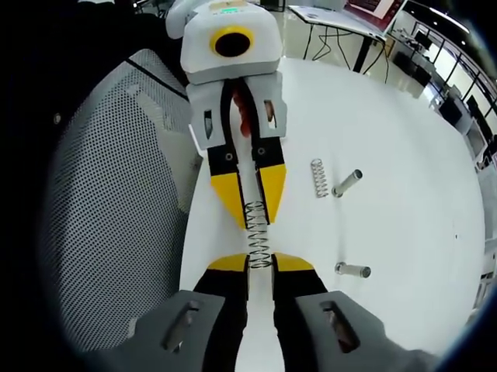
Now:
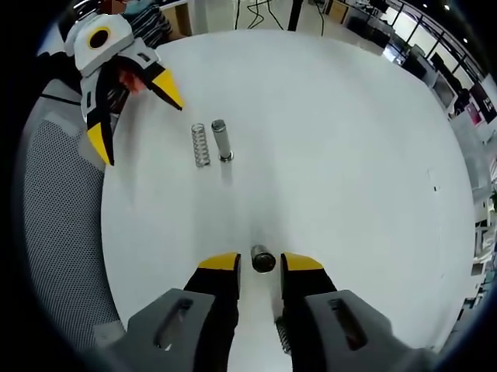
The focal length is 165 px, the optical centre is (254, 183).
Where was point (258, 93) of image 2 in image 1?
[355, 141]
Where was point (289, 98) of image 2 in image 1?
[375, 152]
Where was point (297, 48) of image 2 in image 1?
[374, 98]
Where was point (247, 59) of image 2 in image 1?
[340, 101]
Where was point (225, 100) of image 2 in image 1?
[332, 141]
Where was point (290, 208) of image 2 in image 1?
[372, 241]
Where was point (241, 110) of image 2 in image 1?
[344, 154]
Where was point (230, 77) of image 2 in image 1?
[331, 118]
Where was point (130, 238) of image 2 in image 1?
[232, 250]
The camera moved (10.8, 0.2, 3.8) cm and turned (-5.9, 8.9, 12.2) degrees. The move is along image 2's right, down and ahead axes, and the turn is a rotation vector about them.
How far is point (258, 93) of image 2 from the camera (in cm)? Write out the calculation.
Match in image 1: (355, 141)
Lens distortion: too large to triangulate
Depth: about 21.2 cm
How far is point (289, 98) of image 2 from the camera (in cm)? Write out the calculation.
Match in image 1: (375, 152)
Lens distortion: too large to triangulate
Depth: about 21.2 cm
